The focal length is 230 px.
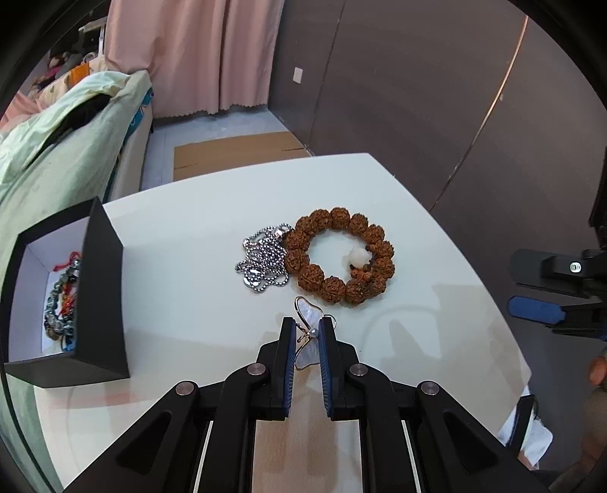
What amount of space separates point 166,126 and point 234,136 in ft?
1.84

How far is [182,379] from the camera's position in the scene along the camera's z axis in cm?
11.7

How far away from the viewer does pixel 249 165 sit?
971 mm

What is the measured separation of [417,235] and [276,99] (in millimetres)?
1504

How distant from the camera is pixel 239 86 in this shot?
113.4 centimetres

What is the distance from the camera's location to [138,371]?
11.1 centimetres

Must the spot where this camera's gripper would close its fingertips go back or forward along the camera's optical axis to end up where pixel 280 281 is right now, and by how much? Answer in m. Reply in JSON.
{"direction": "forward", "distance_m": 0.038}

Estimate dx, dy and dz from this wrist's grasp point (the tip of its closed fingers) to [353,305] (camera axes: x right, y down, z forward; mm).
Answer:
(35, -4, 37)

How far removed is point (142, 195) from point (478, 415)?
37.9 cm

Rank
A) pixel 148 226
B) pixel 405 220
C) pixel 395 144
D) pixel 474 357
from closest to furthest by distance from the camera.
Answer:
pixel 474 357 → pixel 148 226 → pixel 405 220 → pixel 395 144

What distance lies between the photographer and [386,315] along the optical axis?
167 mm

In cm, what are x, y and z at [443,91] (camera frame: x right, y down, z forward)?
(36.1, -45.2, 40.4)

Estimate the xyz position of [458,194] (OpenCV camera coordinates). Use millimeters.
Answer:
(397, -180, 496)

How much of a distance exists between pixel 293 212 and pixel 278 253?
2.07 inches

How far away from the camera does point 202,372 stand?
0.12m

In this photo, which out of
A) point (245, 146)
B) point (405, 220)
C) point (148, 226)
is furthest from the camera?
point (245, 146)

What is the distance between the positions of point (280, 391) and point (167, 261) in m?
0.14

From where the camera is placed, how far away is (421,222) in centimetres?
23.4

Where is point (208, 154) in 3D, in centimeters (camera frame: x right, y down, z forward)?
(-47.5, -54.0, 99.0)

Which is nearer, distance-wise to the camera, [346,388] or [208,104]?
[346,388]

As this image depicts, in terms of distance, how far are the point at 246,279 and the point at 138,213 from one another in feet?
0.44

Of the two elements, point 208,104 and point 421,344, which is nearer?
point 421,344

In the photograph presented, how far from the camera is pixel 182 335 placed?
13.3 cm

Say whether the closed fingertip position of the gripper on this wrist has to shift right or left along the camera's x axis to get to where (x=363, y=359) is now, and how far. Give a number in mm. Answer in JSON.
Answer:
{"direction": "right", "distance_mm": 39}

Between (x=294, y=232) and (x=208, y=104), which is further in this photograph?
(x=208, y=104)

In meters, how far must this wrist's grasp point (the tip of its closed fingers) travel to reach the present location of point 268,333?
0.03

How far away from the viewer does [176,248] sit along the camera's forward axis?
0.17 m
